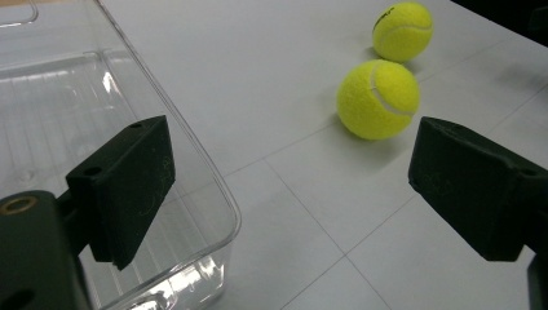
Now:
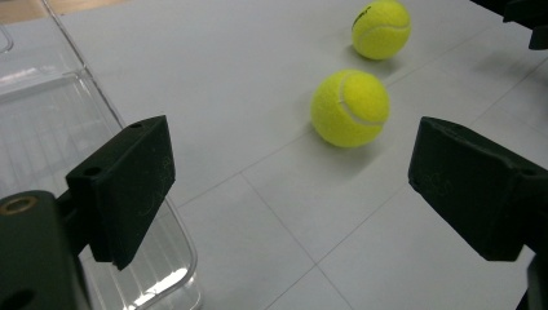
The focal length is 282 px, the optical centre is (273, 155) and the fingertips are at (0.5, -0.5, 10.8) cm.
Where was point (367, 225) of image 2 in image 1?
[397, 218]
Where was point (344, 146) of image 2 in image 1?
[370, 138]
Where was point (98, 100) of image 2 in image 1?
[119, 80]
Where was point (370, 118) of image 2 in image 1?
[402, 106]
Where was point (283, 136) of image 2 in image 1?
[307, 126]
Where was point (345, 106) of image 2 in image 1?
[376, 93]
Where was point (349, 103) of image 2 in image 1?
[381, 91]
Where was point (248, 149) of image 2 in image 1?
[271, 136]
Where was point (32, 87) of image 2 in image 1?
[51, 63]
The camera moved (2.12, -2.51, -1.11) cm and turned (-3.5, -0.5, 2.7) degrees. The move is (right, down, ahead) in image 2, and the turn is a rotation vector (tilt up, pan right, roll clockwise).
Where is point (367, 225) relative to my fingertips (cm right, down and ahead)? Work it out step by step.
Same point in image 1: (397, 218)
Lens distortion: small
Without the rotation = (397, 218) rotated by (3.5, 0.5, -2.7) degrees = (401, 194)
Parallax in x = 401 - 367 = 34 px
Pixels from centre = 401 - 273 = 128 px
Depth = (focal length * move right - pixels from centre * move ahead) / parallax = (282 * 2.12 - 128 * (-1.11)) / 34 = (597.84 - (-142.08)) / 34 = 739.92 / 34 = 21.8 cm
Right of the camera = (x - centre x) * depth / focal length = (367 - 273) * 21.8 / 282 = 7.3 cm
Down from the camera = (y - centre y) * depth / focal length = (225 - 155) * 21.8 / 282 = 5.4 cm
Offset = (right, down, depth) - fingertips = (7.3, 5.4, 21.8) - (0.5, -0.5, 10.8) = (6.8, 5.9, 11.0) cm
Between the fingers? no
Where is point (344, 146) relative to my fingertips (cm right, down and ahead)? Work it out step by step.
Same point in image 1: (370, 138)
Lens distortion: small
Without the rotation = (370, 138) rotated by (3.5, 0.5, -2.7) degrees = (372, 116)
Parallax in y = 116 - 146 = -30 px
Pixels from centre = 116 - 155 = -39 px
Depth = (focal length * move down - pixels from centre * move ahead) / parallax = (282 * (-2.51) - (-39) * (-1.11)) / (-30) = (-707.82 - 43.29) / (-30) = -751.11 / (-30) = 25.0 cm
Right of the camera = (x - centre x) * depth / focal length = (344 - 273) * 25.0 / 282 = 6.3 cm
Down from the camera = (y - centre y) * depth / focal length = (146 - 155) * 25.0 / 282 = -0.8 cm
Offset = (right, down, depth) - fingertips = (6.3, -0.8, 25.0) - (0.5, -0.5, 10.8) = (5.8, -0.3, 14.2) cm
Between the fingers? no
